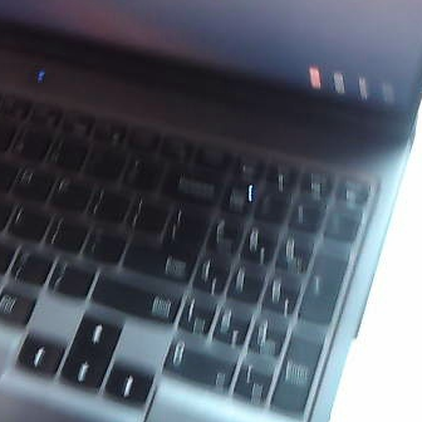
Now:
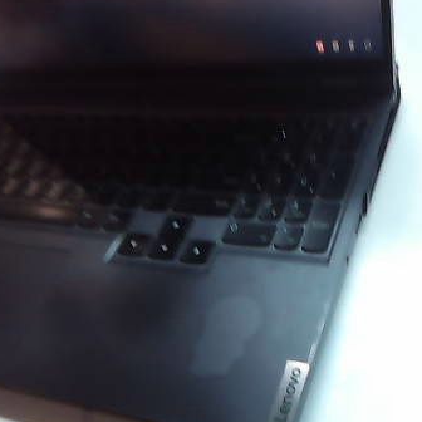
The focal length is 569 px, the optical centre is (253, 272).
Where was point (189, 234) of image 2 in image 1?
[117, 351]
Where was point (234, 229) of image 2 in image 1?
[179, 355]
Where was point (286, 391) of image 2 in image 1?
out of view
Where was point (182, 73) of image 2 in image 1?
[99, 45]
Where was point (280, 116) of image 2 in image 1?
[246, 150]
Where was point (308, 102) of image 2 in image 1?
[286, 131]
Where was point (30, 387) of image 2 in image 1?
out of view
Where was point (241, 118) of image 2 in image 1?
[189, 142]
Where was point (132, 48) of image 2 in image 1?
out of view
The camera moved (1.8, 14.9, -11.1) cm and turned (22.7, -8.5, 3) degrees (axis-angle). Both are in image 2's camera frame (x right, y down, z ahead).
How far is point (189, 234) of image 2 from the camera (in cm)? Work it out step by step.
Match in image 1: (117, 351)
Lens distortion: small
With the camera's turn undone = (117, 351) rotated by (-22.7, 8.5, -3) degrees = (203, 609)
Parallax in y = 609 - 234 = 375 px
Pixels from centre = 609 - 272 = 337 px
Depth = (focal length * move down - pixels from centre * move ahead) / parallax = (569 * 14.9 - 337 * (-11.1)) / 375 = (8478.1 - (-3740.7)) / 375 = 12218.8 / 375 = 32.6 cm
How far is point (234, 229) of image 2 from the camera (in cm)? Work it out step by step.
Match in image 1: (179, 355)
Lens distortion: small
With the camera's turn undone = (179, 355) rotated by (-22.7, 8.5, -3) degrees = (272, 614)
Parallax in y = 614 - 229 = 385 px
Pixels from centre = 614 - 272 = 342 px
Depth = (focal length * move down - pixels from centre * move ahead) / parallax = (569 * 14.9 - 342 * (-11.1)) / 385 = (8478.1 - (-3796.2)) / 385 = 12274.3 / 385 = 31.9 cm
